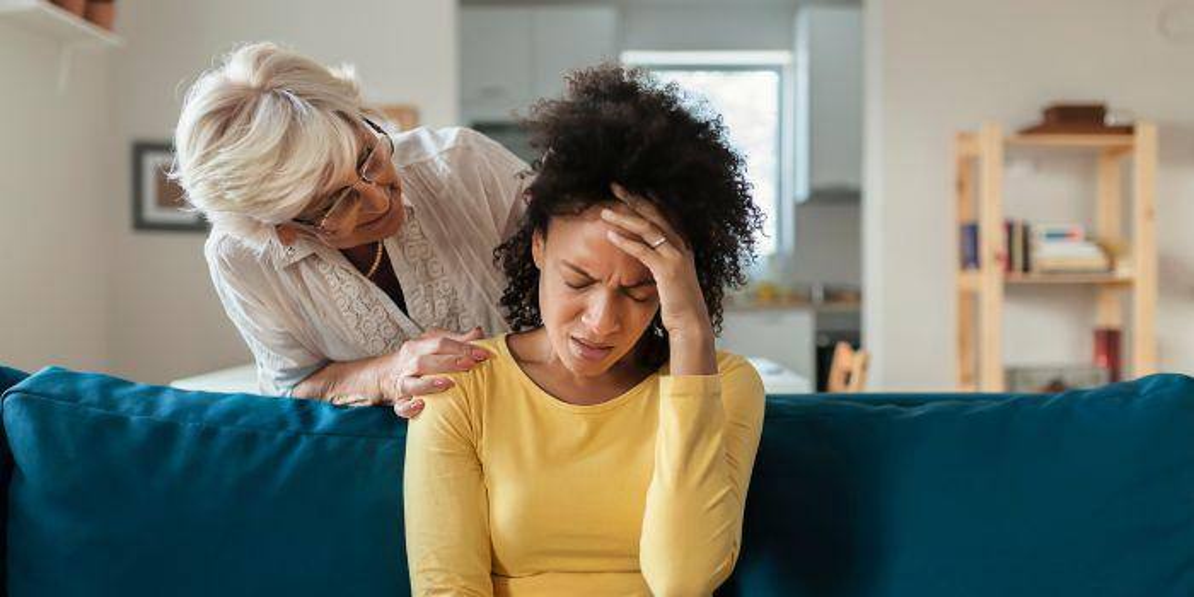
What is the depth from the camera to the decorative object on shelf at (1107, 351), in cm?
476.6
